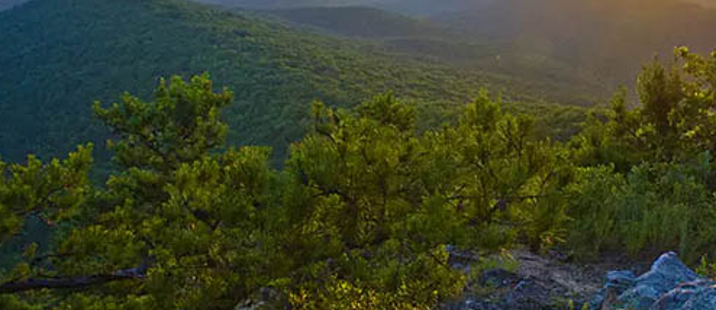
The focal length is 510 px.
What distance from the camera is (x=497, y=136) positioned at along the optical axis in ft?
13.6

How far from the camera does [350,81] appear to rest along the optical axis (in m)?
79.5

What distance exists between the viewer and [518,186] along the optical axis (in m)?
3.85

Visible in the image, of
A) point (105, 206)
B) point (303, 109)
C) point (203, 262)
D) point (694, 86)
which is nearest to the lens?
point (203, 262)

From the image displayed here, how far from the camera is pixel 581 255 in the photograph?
7.41m

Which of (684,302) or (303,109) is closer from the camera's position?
(684,302)

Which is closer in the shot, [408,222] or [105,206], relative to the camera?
[408,222]

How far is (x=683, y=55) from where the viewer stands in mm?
11378

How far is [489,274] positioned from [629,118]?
8.36 meters

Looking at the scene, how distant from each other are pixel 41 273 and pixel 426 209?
275 inches

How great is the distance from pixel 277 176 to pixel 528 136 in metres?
2.10

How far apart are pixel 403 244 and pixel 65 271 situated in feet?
19.7

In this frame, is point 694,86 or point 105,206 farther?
point 105,206

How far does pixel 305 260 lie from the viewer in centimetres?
395

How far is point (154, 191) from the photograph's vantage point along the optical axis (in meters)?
13.5

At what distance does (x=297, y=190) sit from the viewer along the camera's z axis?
377 centimetres

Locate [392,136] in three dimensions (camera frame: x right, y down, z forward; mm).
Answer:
(273, -145, 3968)

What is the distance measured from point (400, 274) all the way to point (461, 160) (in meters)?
1.01

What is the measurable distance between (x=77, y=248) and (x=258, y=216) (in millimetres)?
4935

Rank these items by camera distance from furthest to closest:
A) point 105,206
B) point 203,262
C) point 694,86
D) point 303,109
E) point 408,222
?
point 303,109 > point 105,206 > point 694,86 > point 203,262 > point 408,222

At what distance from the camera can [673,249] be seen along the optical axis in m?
7.19

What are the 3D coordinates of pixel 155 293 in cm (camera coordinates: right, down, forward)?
(-221, 152, 578)

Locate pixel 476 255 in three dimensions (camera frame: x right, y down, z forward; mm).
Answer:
(1736, 1463, 7417)
